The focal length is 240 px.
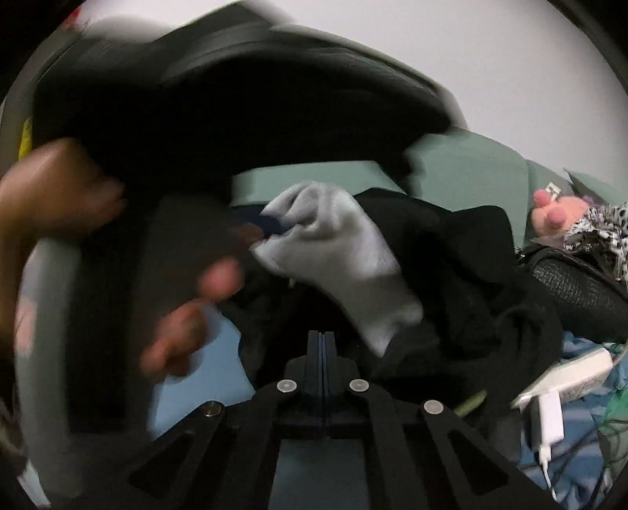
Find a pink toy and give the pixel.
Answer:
[550,212]

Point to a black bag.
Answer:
[581,290]

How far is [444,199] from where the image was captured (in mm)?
430

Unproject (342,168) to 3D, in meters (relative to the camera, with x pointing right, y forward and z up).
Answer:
(0.054, 0.436, 0.200)

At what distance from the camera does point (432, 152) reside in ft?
1.315

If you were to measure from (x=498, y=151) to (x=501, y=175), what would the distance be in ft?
0.203

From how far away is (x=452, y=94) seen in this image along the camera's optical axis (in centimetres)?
39.7

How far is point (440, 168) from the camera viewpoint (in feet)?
1.342

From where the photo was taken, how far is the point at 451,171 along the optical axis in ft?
1.329

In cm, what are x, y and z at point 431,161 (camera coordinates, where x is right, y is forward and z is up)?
(23.4, 40.8, 22.3)

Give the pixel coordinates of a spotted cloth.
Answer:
(601, 228)

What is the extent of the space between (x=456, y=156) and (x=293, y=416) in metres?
0.523

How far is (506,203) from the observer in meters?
0.395

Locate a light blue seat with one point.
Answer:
[208,377]

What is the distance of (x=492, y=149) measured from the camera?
38.0 centimetres

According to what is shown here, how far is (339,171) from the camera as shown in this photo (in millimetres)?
438

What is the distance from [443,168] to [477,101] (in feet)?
0.857

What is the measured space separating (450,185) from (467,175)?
4.9 cm
